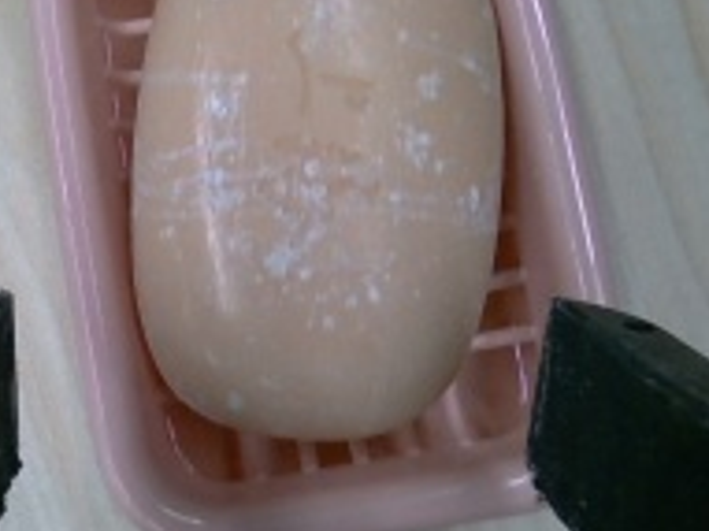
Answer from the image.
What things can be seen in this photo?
A bar of soap in a slatted plastic dish on a pale wood-like surface, with the gripper's black jaws at the edges.
Estimate the distance from the camera to pixel [27, 250]. Use a full sentence.
The distance between the camera and pixel [27, 250] comes out to 6.1 inches.
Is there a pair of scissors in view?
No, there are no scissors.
distance camera pixel [280, 302]
Tell me briefly.
The photo places pixel [280, 302] at a depth of 4.6 inches.
Depth reading at the pink rectangular plastic soap dish seen at [87, 302]? Use a full sentence.
The camera is separated from the pink rectangular plastic soap dish seen at [87, 302] by 4.8 inches.
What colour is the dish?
The dish is pink.
how far pixel [61, 302] from the pink rectangular plastic soap dish seen at [87, 302]
Use a full sentence.
The straight-line distance between pixel [61, 302] and the pink rectangular plastic soap dish seen at [87, 302] is 1.4 inches.
